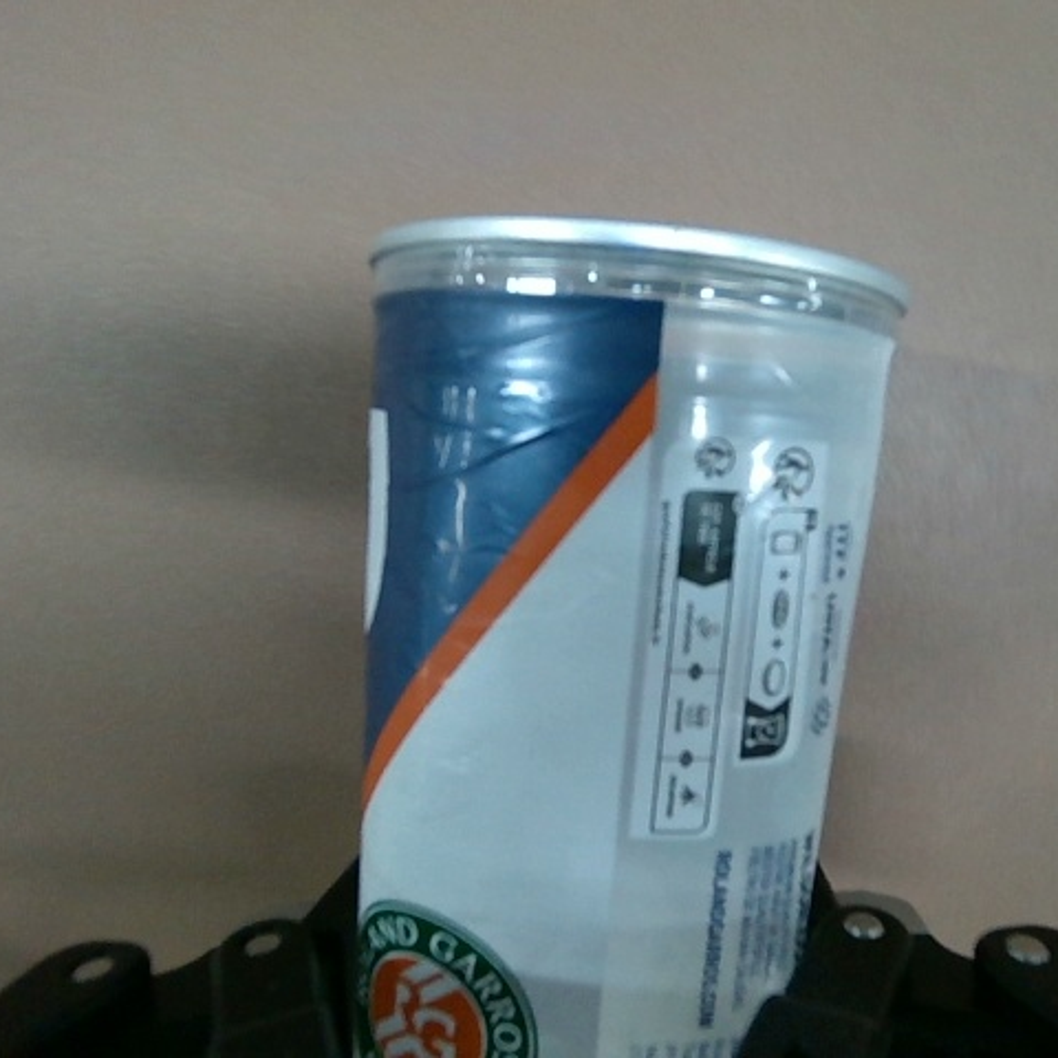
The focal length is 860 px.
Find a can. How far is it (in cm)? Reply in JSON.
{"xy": [627, 419], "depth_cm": 8.8}
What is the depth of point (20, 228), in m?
0.160
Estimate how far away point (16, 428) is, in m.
0.165
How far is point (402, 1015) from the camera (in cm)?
10.1
